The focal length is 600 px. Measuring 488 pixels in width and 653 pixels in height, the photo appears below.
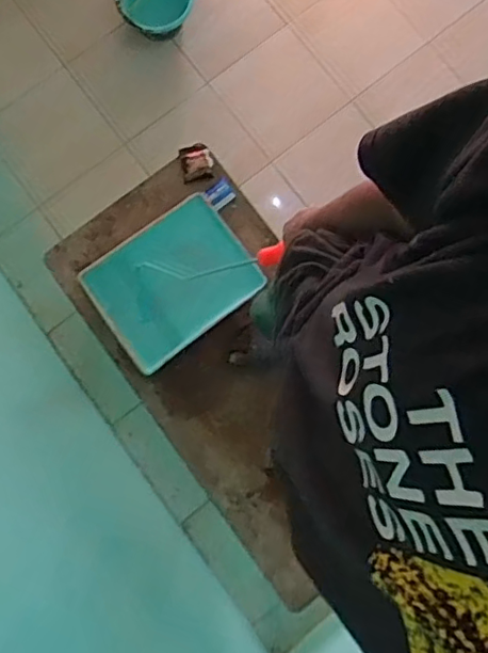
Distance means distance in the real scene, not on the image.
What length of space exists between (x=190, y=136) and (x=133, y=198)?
0.92m

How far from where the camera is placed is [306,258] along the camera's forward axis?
0.63 meters

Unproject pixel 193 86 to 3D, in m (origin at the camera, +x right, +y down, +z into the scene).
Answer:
(-0.197, -0.929, 2.208)

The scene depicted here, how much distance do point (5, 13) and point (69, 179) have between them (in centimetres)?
67.9

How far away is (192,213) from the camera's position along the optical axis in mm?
1399

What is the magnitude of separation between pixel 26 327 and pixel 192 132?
944mm

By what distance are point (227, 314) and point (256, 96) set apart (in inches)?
46.23

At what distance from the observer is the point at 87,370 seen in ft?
7.23

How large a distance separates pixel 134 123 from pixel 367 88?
0.94 meters

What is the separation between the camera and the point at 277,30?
220.8cm

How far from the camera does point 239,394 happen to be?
148.6 cm

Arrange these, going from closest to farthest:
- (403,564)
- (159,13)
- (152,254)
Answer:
1. (403,564)
2. (152,254)
3. (159,13)

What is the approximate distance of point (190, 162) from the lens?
144.9cm

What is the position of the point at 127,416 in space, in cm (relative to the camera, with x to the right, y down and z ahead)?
(-41.3, 29.4, 222.4)

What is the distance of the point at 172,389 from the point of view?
1472 mm

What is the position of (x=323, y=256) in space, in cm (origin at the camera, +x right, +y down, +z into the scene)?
(8.0, -7.4, 61.4)

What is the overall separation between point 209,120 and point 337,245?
1804 mm

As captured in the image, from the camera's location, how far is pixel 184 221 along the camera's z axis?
1397mm

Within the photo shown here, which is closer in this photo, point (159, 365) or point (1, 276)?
point (159, 365)

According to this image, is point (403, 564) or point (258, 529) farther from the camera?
point (258, 529)

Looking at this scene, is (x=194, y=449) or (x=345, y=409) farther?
(x=194, y=449)

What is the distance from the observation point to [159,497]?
7.035 feet

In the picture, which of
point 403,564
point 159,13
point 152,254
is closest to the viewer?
point 403,564
